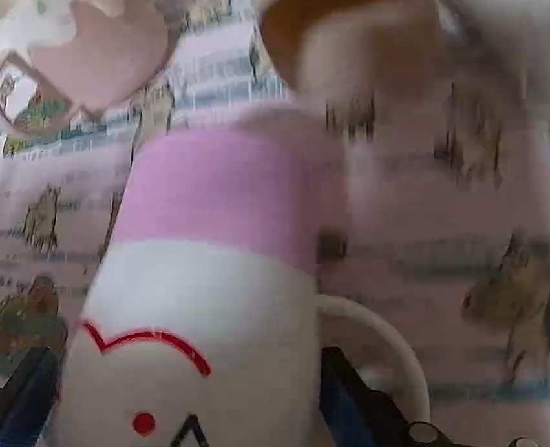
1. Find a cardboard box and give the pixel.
I can't find the cardboard box in this picture.
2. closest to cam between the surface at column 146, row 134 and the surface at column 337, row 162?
the surface at column 337, row 162
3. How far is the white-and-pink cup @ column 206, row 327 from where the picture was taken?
~90 mm
